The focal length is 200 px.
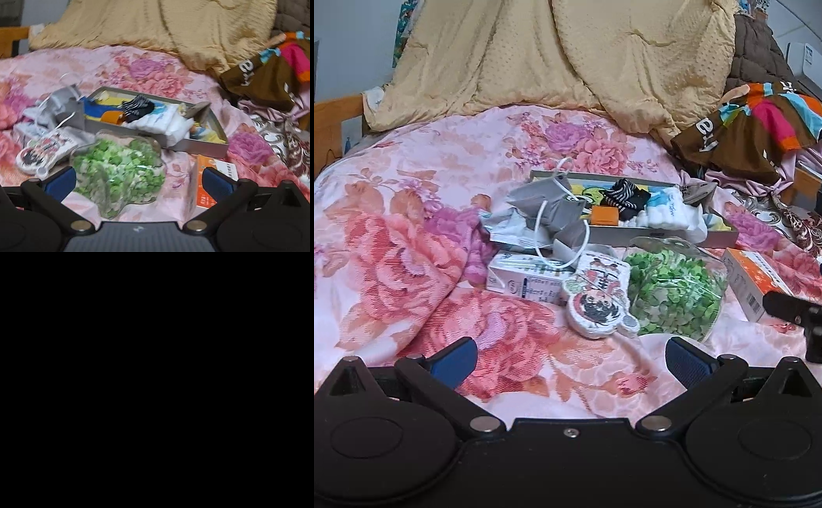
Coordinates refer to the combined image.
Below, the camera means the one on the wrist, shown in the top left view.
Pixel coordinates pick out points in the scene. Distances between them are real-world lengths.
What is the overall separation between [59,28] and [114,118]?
77.2cm

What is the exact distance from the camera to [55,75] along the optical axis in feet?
1.739

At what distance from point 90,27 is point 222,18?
28.29 inches

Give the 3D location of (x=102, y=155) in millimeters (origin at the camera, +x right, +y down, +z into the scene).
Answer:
(-81, 46, 296)

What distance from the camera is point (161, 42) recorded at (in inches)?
32.75

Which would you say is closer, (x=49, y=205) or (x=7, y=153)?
(x=49, y=205)

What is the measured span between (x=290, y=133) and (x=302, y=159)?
107mm

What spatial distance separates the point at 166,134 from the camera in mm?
378

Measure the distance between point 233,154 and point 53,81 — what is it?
0.513 meters

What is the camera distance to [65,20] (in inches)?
37.80

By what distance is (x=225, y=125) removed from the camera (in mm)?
553

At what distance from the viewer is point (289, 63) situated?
522 millimetres

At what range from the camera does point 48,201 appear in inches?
2.59

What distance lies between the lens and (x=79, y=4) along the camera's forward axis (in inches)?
38.99

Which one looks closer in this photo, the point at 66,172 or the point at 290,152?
the point at 66,172

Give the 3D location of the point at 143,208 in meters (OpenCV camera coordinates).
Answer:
(-0.016, 0.119, 0.264)

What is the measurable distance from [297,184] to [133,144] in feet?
1.049

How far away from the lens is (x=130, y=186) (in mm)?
259

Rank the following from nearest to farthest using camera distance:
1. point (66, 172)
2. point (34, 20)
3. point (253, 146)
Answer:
point (66, 172) → point (253, 146) → point (34, 20)

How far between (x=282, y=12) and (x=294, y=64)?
36.3 centimetres

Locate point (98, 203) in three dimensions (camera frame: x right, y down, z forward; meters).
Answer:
(-0.075, 0.106, 0.246)

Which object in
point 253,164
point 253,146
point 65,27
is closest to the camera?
point 253,164

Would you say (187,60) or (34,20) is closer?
(187,60)
